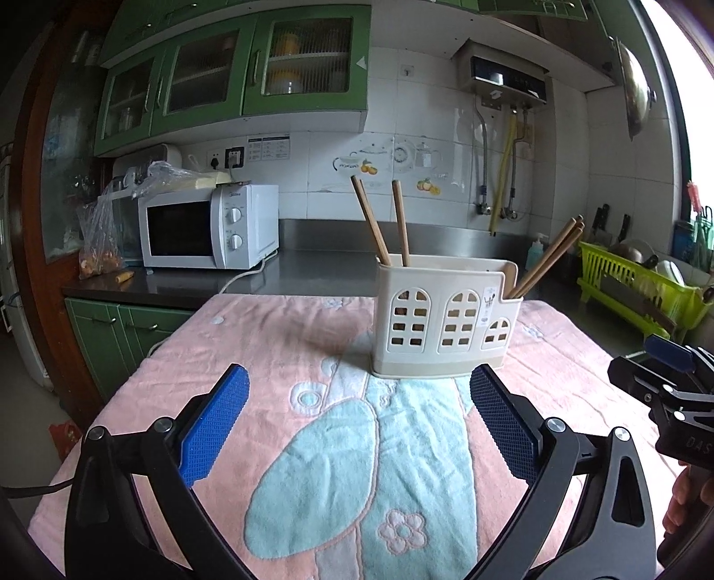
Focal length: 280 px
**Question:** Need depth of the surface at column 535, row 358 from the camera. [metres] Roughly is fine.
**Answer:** 0.37

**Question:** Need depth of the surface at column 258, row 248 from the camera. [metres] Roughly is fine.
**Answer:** 0.79

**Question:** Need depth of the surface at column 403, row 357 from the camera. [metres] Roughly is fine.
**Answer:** 0.33

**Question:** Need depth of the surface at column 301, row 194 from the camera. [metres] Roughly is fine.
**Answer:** 1.03

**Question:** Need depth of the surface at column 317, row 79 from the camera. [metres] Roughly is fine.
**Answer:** 0.70

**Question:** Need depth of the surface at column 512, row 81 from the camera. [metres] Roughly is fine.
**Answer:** 0.70

